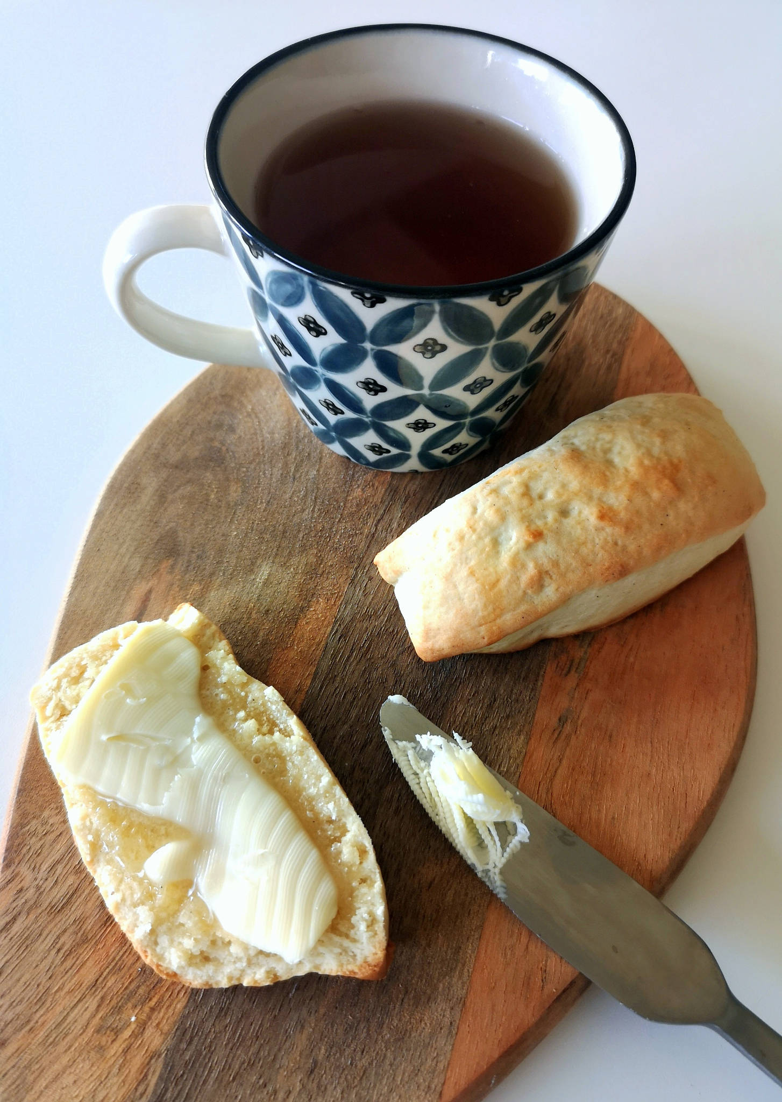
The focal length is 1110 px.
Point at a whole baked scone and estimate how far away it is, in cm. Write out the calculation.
Location: (576, 530)
Edges: (404, 613), (741, 447)
Size in pixels = sqrt((741 - 404)^2 + (613 - 447)^2) = 376 px
Actual size: about 8.6 cm
Depth = focal length * actual size / size in pixels = 1110 * 8.6 / 376 = 25.4 cm
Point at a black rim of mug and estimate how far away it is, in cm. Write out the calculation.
Location: (400, 288)
Edges: (208, 149), (631, 195)
Size in pixels = sqrt((631 - 208)^2 + (195 - 149)^2) = 425 px
Actual size: about 8.8 cm
Depth = focal length * actual size / size in pixels = 1110 * 8.8 / 425 = 23.0 cm
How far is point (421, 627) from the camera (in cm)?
25.1
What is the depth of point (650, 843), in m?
0.240
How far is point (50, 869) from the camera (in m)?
0.240
